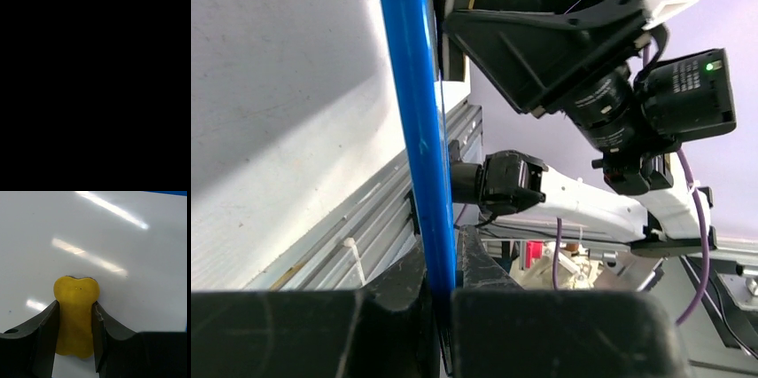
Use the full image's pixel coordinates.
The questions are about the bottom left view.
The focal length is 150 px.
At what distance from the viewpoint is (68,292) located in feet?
0.412

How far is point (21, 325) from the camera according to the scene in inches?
3.26

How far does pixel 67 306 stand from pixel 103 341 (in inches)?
2.50

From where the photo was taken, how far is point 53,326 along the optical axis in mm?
114

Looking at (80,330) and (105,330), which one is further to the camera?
(80,330)

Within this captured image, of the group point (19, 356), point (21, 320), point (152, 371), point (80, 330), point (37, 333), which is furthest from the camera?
point (21, 320)

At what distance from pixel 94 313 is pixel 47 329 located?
3.7 cm

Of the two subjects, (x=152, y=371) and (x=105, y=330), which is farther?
(x=105, y=330)

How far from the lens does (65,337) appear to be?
131 millimetres

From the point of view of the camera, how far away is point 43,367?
0.084 m

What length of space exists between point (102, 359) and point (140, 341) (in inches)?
1.85

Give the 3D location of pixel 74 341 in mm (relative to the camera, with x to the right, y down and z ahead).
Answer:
(-17, 50, 131)

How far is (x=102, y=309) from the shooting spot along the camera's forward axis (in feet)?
0.385

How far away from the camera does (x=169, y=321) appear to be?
0.173 meters

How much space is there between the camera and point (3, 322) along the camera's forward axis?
6.60 inches

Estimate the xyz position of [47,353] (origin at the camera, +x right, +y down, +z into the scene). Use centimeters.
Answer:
(-2.9, 4.3, 9.2)

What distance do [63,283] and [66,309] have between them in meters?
0.022

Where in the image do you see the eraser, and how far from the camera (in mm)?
(76, 311), 126 mm
